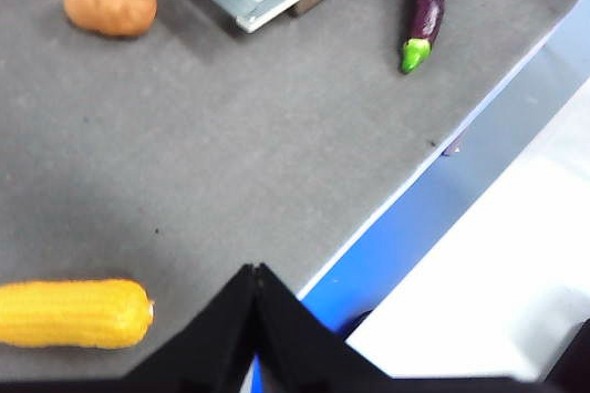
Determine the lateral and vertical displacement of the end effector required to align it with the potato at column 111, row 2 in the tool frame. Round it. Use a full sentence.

To aim the arm at the potato at column 111, row 2, jog it 0.14 meters to the left and 0.06 meters up.

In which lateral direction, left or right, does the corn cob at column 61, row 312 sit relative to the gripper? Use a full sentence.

Compared with the jaws, the corn cob at column 61, row 312 is off to the left.

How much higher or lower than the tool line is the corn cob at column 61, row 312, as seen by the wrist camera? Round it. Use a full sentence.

In the gripper's frame, the corn cob at column 61, row 312 sits relative to its pointing line, up or down, at 0.14 meters down.

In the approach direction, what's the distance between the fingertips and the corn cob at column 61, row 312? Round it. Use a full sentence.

Looking down the gripper's axis, the fingertips are behind the corn cob at column 61, row 312 by 0.19 meters.

